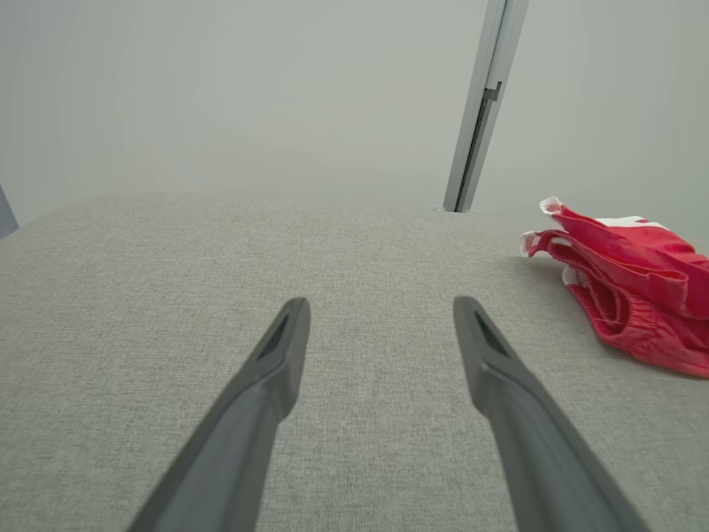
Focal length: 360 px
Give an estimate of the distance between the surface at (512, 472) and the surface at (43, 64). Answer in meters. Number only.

0.923

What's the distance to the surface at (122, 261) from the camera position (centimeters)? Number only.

31.0

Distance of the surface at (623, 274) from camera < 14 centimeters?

no

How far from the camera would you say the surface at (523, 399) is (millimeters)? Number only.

69

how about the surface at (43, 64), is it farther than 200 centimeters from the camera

no

